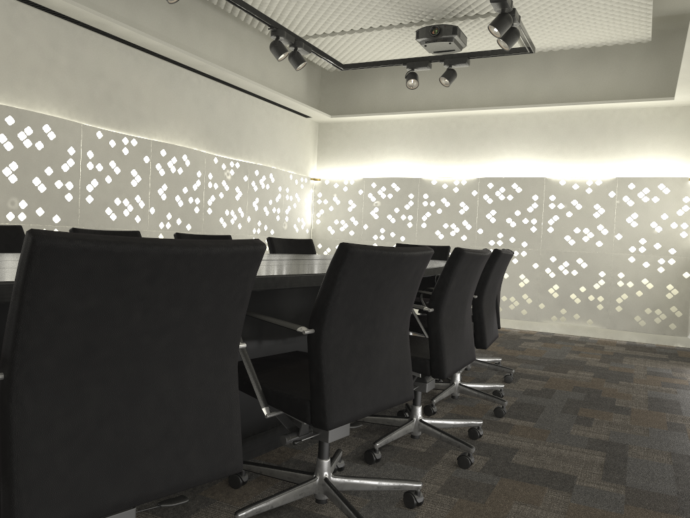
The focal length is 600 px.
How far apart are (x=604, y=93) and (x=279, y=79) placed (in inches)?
118

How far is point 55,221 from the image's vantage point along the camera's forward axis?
12.2ft

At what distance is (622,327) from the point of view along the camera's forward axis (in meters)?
5.09

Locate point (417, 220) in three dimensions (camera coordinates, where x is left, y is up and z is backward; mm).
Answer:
(-717, 383, -5913)

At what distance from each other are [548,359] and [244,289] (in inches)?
137

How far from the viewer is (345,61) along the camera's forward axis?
5796mm

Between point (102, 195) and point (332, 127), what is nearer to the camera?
point (102, 195)

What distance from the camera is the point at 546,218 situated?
5.37m

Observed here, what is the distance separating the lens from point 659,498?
1.88 m

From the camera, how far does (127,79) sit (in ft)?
13.6

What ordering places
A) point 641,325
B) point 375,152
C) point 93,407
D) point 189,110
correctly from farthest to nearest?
point 375,152, point 641,325, point 189,110, point 93,407

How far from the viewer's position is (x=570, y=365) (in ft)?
13.0

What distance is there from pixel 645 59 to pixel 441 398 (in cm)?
400

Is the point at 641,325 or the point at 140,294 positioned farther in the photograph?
the point at 641,325

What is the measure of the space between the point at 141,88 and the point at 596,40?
360 centimetres

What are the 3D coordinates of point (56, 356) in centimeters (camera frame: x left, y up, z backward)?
(42, -14, -88)

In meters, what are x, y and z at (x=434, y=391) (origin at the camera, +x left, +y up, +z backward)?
(-0.47, -0.69, -3.10)

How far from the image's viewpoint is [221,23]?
5.00m

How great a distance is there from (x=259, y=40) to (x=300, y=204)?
1644mm

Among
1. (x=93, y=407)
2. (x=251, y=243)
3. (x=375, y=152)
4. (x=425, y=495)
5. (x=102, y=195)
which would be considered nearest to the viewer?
(x=93, y=407)

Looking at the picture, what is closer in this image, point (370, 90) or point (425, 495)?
point (425, 495)

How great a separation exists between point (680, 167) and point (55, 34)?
15.8 feet

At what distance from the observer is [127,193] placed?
412 centimetres
